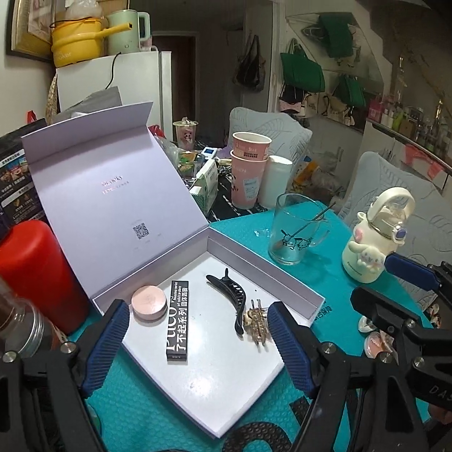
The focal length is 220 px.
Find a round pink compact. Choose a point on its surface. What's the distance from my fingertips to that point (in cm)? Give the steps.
Where the fingertips would meet: pixel (195, 301), depth ≈ 13.1 cm
Round pink compact: pixel (149, 306), depth ≈ 29.0 cm
Forward = object depth - fingertip depth = 29.0 - 13.1 = 15.9 cm
Right of the fingertips ≈ -6.3 cm
Down from the fingertips ≈ 5.2 cm
Straight-line distance = √(forward² + right² + down²) = √(15.9² + (-6.3)² + 5.2²) = 17.9 cm
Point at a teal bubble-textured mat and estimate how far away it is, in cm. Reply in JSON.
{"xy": [161, 414], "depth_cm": 19.9}
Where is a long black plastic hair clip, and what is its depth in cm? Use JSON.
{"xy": [231, 297], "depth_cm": 31.8}
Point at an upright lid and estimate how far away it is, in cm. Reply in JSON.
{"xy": [104, 180], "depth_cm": 29.8}
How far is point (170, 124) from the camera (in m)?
0.926
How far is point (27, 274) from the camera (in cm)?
19.0
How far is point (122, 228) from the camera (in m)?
0.296
